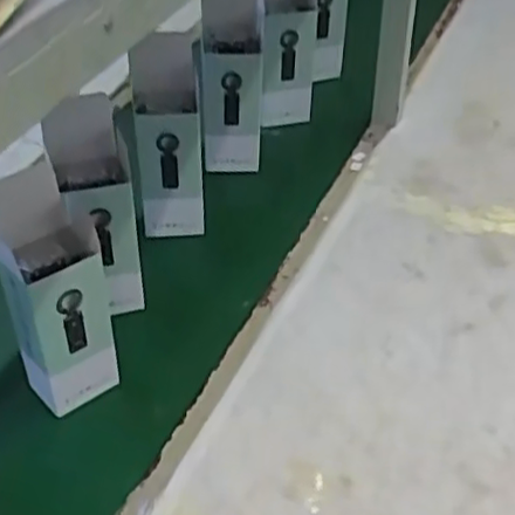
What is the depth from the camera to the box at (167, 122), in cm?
100.6
